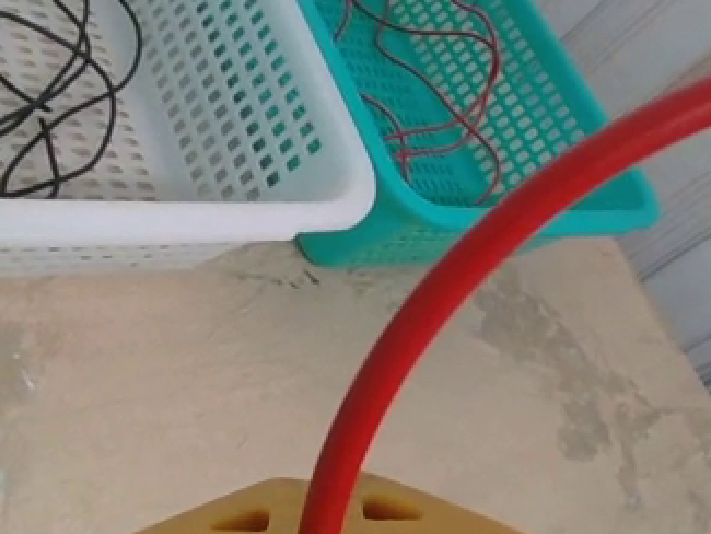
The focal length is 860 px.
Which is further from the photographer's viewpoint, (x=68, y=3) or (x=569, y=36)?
(x=569, y=36)

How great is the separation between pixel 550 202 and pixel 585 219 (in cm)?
44.9

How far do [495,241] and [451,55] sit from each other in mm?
626

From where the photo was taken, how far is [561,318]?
63.0 centimetres

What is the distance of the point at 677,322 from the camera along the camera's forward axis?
793 millimetres

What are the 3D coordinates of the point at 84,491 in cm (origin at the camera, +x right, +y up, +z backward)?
(-10.9, -8.9, -34.2)

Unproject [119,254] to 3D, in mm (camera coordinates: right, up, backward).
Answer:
(-104, 6, -370)

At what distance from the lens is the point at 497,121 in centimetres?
63.9

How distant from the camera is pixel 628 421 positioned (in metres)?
0.61

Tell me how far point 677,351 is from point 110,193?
1.613 ft

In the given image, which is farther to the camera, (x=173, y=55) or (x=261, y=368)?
(x=173, y=55)

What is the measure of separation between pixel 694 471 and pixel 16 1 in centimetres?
54.7

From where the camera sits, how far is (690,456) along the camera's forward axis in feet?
2.09

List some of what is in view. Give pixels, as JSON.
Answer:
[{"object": "loose cable", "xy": [344, 447]}]

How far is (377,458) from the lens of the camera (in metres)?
0.45

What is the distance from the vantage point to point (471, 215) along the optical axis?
42.9cm

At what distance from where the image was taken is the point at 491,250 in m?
0.07

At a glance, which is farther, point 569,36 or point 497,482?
point 569,36
